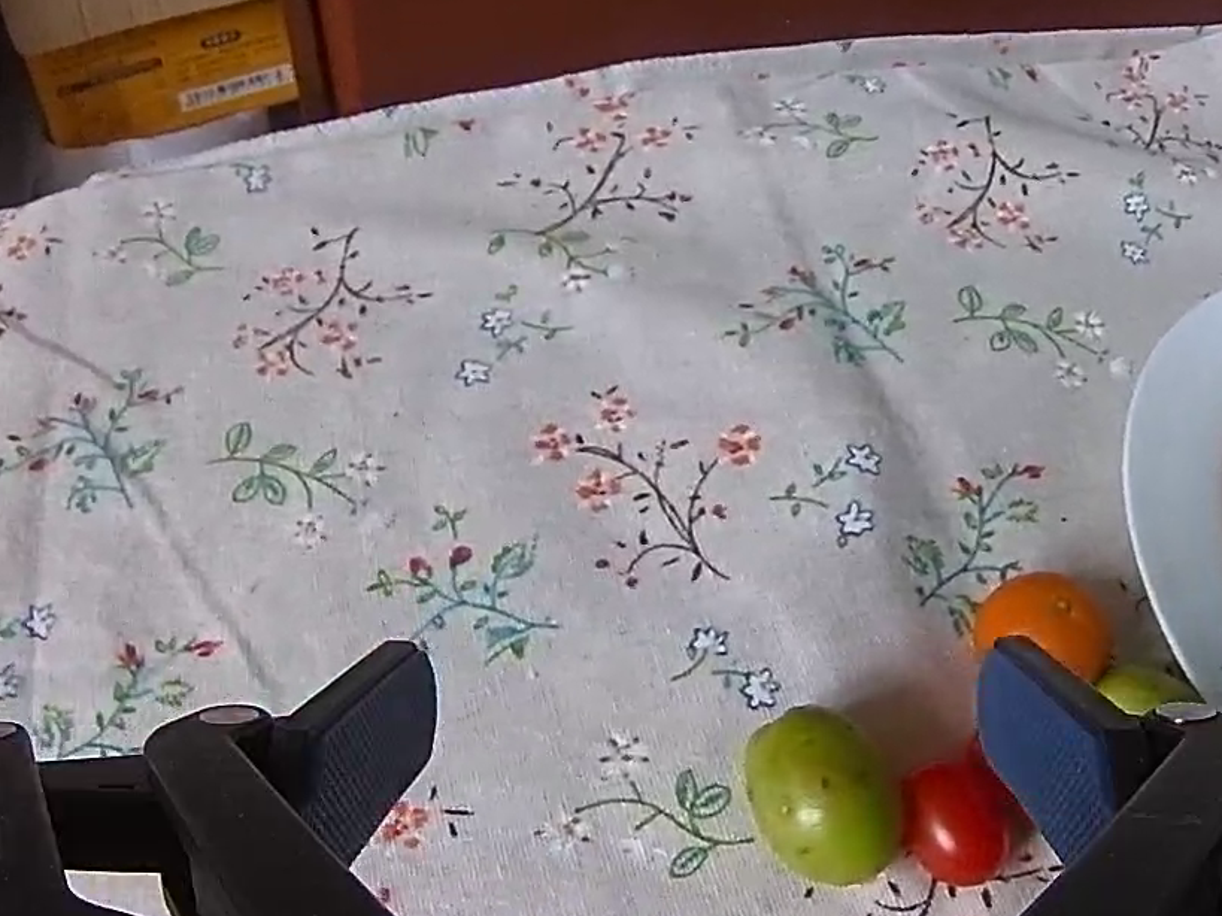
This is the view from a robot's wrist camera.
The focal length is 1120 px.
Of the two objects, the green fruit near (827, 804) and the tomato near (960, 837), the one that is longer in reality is the green fruit.
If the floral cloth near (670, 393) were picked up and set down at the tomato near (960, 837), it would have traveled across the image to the right.
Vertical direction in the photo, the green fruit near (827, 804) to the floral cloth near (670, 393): up.
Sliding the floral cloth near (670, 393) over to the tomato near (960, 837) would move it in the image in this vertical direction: down.
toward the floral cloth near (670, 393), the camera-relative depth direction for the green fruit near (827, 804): farther
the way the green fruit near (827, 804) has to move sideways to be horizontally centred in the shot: left.
